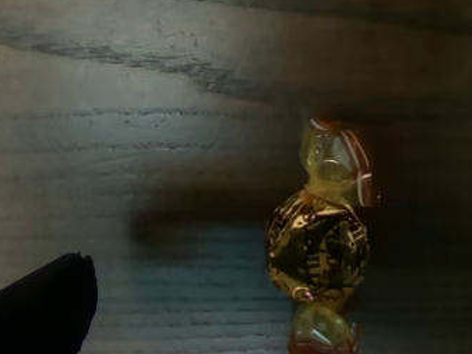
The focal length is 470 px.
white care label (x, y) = Not in the image.
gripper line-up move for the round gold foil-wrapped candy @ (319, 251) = 5mm to the right; 4mm up.
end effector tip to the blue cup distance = Not in the image.
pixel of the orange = Not in view.
